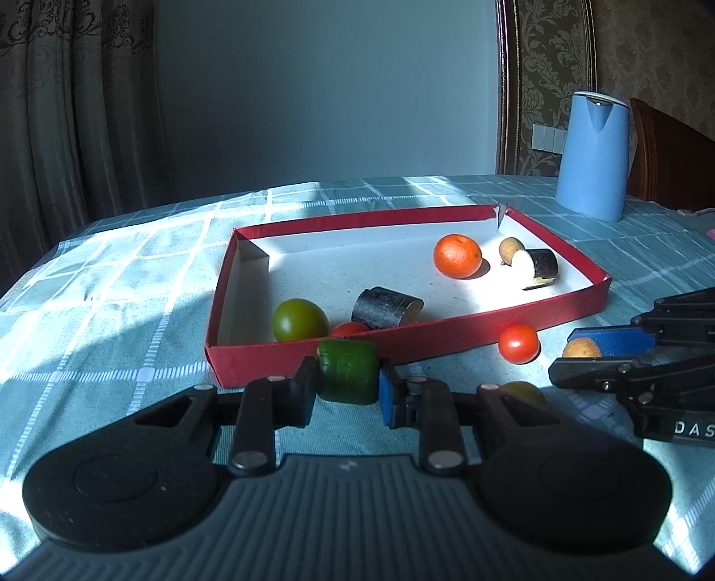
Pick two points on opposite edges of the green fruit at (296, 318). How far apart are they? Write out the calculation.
Real size ≈ 3.4 cm
Edges: (272, 321), (326, 316)
Apparent size = √((326 - 272)² + (321 - 316)²) = 54 px
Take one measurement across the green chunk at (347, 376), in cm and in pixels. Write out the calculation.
Real size ≈ 2.7 cm
Edges: (346, 403), (349, 339)
Apparent size = √((349 - 346)² + (403 - 339)²) = 64 px
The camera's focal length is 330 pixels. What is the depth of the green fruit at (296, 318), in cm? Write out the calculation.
Depth = focal length × real size / apparent size = 330 × 3.4 / 54 = 20.8 cm
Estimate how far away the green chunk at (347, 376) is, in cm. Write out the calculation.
Depth = focal length × real size / apparent size = 330 × 2.7 / 64 = 13.9 cm
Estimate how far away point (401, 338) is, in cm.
18.6
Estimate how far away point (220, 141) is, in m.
1.08
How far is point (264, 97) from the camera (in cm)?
101.1
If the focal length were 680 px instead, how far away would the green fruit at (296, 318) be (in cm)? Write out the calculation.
Depth = focal length × real size / apparent size = 680 × 3.4 / 54 = 42.8 cm
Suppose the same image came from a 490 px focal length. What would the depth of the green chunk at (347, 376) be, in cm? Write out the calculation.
Depth = focal length × real size / apparent size = 490 × 2.7 / 64 = 20.7 cm
